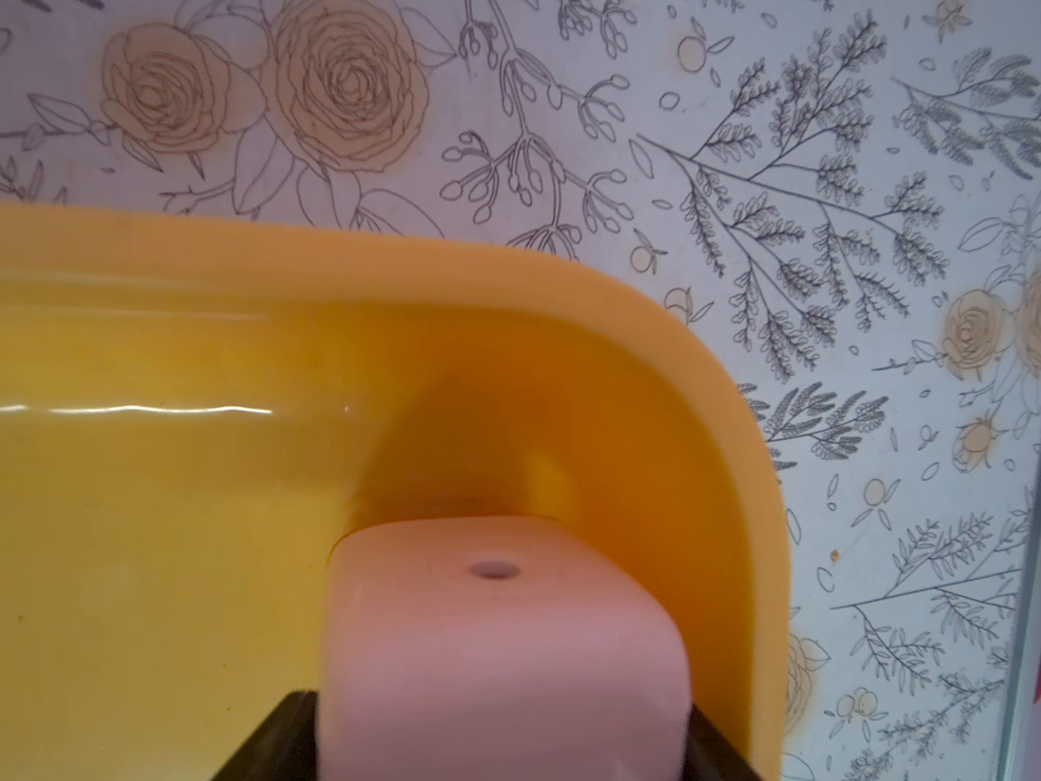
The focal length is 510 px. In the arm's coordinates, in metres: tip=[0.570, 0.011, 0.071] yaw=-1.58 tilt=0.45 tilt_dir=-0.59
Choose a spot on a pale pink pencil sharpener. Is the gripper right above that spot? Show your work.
Pale pink pencil sharpener: pixel (498, 684)
Where the gripper would land: (481, 727)
Gap right in the image ~ -0.004 m
Gap up in the image ~ 0.023 m
Image right, in the arm's axes = (cos(yaw), sin(yaw)) = (cos(-1.58), sin(-1.58)) = (-0.009, -1.000)
Image up, in the arm's axes = (-sin(yaw), cos(yaw)) = (1.000, -0.009)
Move = gap right * image right + gap up * image up = -0.004 * (-0.009, -1.000) + 0.023 * (1.000, -0.009) = (0.023, 0.004) m
New position = tip + move = (0.570, 0.011) + (0.023, 0.004) = (0.593, 0.015) m
Distance to move = sqrt(0.023**2 + 0.004**2) = 0.023 m
Lined up (within 0.02 m)? 0.023 >= 0.02, so no
